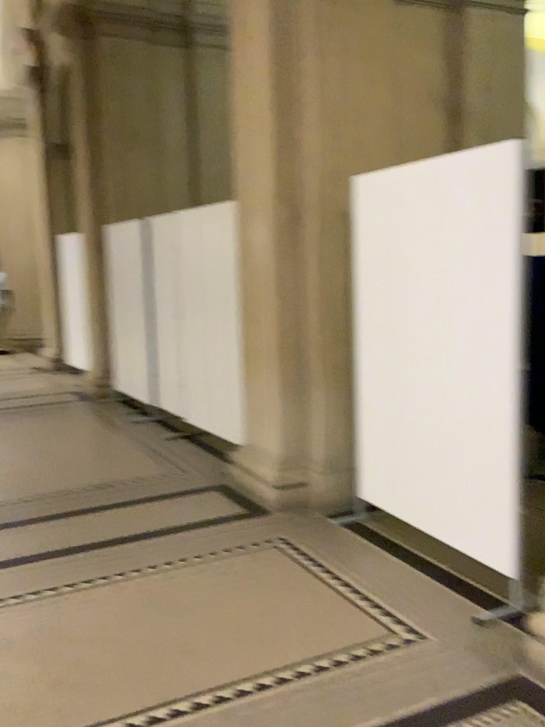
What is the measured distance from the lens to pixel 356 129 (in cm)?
429

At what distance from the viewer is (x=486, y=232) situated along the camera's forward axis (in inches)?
119

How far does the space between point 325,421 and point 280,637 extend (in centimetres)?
165

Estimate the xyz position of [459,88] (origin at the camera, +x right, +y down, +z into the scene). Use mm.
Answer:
(1189, -1752, 4646)

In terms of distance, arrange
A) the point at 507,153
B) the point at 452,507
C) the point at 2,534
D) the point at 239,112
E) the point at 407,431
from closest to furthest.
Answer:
the point at 507,153 → the point at 452,507 → the point at 407,431 → the point at 2,534 → the point at 239,112

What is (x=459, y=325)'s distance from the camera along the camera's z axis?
10.6 feet

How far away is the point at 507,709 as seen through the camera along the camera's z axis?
245cm

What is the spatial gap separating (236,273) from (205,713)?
2.75 meters

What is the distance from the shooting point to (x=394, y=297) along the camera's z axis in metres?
3.65

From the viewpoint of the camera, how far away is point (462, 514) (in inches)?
131

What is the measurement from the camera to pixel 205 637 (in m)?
2.91

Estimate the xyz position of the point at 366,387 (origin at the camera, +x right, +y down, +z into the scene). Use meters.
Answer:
(0.51, 0.13, 3.95)

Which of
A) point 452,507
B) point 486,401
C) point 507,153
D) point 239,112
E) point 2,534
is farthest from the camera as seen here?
point 239,112

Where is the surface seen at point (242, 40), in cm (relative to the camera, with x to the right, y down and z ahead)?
(-17, -191, 428)

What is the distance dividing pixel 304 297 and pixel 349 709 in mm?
2427

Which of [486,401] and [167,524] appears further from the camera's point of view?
[167,524]

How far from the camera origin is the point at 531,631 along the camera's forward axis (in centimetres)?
264

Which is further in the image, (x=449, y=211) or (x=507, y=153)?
(x=449, y=211)

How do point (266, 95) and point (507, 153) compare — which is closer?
point (507, 153)

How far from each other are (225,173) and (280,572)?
2.65 m

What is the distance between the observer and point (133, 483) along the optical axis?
4.90 m

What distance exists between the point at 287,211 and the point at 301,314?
61 cm

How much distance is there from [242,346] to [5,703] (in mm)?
2526
